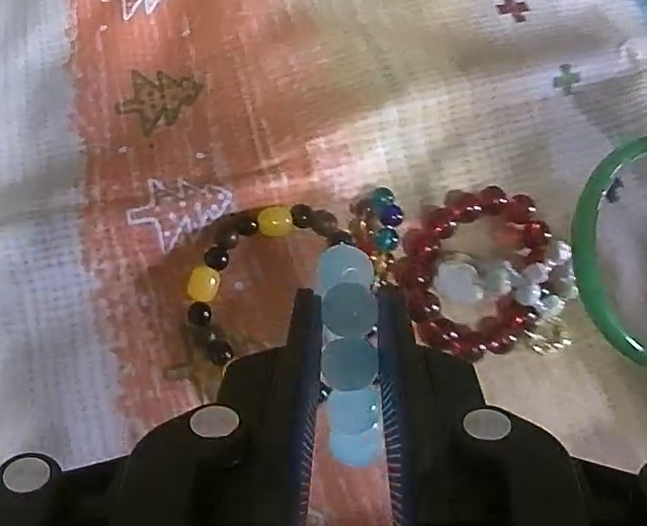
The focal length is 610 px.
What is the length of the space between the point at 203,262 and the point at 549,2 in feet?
0.747

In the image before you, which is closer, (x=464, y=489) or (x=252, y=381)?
(x=464, y=489)

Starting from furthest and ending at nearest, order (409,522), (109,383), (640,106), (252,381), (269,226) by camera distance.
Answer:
(640,106)
(269,226)
(109,383)
(252,381)
(409,522)

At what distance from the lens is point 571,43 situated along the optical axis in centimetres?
27.6

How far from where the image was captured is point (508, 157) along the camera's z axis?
0.264m

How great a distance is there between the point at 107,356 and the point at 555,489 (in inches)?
7.69

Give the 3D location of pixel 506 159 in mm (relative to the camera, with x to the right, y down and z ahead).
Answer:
(83, -46, 264)

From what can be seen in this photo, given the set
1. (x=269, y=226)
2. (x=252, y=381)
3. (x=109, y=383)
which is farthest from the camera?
(x=269, y=226)

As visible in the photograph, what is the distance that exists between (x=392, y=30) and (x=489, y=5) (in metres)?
0.059

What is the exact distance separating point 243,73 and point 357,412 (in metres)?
0.197

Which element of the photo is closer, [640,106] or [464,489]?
[464,489]

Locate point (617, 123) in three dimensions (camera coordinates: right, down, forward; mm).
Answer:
(144, -64, 264)

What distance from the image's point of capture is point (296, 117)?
259mm

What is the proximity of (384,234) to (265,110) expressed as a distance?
3.12 inches

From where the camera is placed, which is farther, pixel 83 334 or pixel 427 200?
pixel 427 200

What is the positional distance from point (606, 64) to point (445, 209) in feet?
0.389

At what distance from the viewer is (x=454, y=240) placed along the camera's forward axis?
254 millimetres

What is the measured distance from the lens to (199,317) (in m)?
0.234

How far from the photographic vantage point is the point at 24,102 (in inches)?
10.22

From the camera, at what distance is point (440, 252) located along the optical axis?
0.824 ft

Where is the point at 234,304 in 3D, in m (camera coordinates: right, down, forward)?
(-0.036, 0.017, 0.241)

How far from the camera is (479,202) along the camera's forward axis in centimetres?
25.3

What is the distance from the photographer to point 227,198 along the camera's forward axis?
0.242 m
